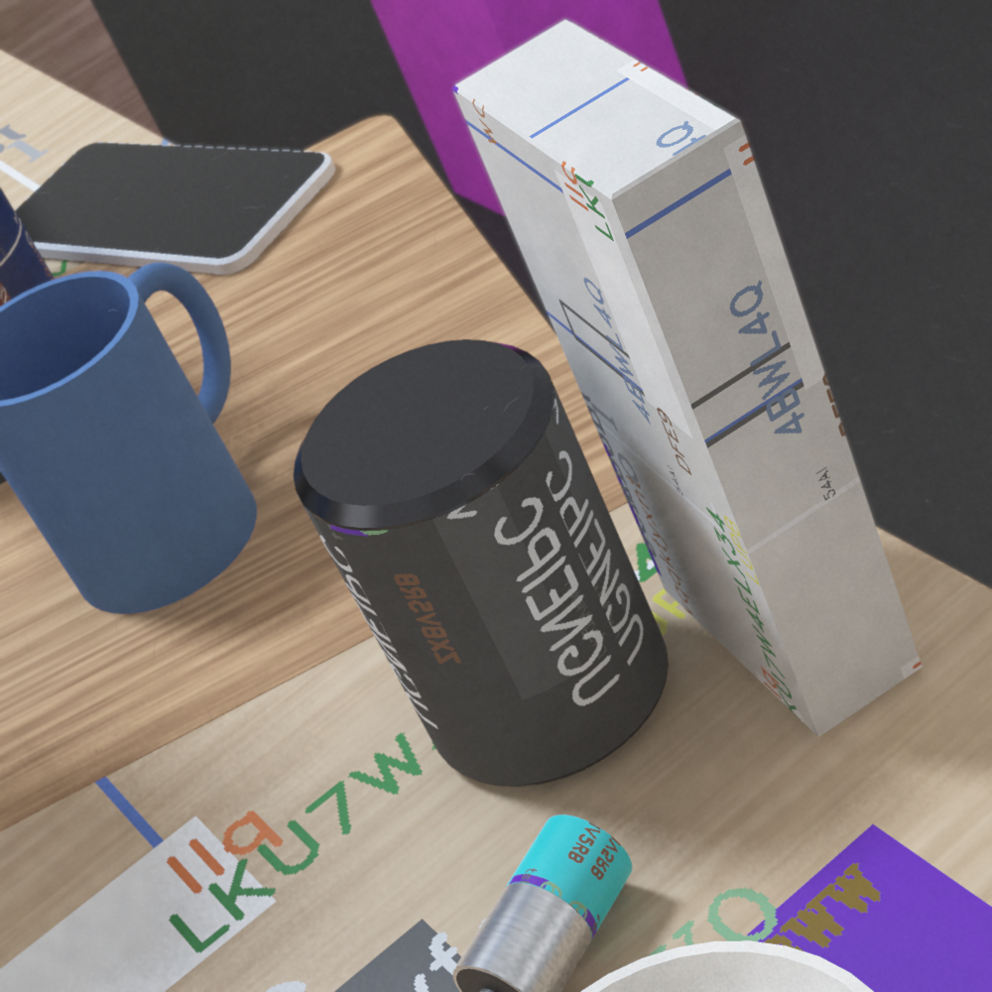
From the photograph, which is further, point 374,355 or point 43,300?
point 374,355

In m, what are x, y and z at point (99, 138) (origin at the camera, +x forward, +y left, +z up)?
(1.038, 0.189, 0.171)

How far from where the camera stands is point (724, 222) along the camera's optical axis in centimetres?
49.9

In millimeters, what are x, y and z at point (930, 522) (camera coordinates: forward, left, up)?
(1992, -399, -24)

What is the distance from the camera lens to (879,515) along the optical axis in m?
2.023

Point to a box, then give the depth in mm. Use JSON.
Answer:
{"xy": [694, 362], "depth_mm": 513}

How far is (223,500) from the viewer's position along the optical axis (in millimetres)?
739

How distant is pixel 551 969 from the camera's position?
0.542 meters

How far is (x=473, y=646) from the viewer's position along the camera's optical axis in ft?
1.889

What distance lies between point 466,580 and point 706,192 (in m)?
0.126

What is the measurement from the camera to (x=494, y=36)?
2353mm

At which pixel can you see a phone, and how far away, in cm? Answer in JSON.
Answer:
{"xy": [172, 204], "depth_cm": 94.1}

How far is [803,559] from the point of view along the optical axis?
0.558 metres

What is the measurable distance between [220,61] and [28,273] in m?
2.465

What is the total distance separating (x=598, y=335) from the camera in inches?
21.97

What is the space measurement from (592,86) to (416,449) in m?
0.106

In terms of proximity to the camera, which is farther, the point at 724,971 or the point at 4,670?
the point at 4,670

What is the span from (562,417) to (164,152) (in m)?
0.463

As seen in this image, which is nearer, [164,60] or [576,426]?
[576,426]
